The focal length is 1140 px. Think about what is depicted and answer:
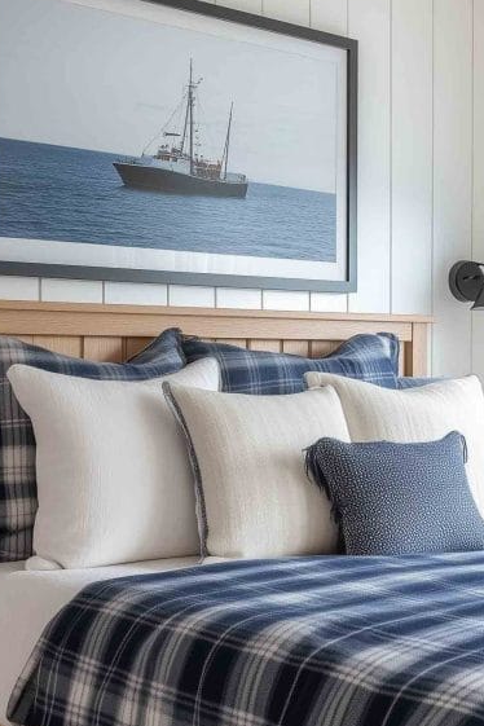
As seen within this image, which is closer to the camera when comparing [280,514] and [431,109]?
[280,514]

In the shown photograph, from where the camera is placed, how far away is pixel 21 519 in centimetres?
238

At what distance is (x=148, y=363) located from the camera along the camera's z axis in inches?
107

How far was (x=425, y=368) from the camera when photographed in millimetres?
3608

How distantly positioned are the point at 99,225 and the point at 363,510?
1102 mm

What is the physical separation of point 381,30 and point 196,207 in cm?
98

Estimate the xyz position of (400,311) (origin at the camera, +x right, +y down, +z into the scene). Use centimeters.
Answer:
(50, -16, 366)

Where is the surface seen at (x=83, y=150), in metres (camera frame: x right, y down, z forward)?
(-0.40, -0.53, 2.89)

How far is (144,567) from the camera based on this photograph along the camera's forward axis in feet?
7.39

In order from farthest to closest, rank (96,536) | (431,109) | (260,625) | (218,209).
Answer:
(431,109)
(218,209)
(96,536)
(260,625)

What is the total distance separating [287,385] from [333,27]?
50.3 inches

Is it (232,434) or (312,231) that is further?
(312,231)

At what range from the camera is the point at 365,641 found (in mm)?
1535

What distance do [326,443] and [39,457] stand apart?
594 mm

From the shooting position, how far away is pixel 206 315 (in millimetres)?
3060

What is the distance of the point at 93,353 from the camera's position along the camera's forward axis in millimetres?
2851

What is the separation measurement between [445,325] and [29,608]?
2150 millimetres

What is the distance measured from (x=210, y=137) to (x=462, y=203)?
1.09 metres

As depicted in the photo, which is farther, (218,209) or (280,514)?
(218,209)

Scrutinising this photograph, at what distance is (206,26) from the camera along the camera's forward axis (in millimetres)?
3148

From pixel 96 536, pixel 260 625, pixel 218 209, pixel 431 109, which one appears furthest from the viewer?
pixel 431 109

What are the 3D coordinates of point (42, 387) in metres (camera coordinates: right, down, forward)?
(-0.41, 0.05, 2.33)

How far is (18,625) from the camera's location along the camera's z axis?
2.04 metres
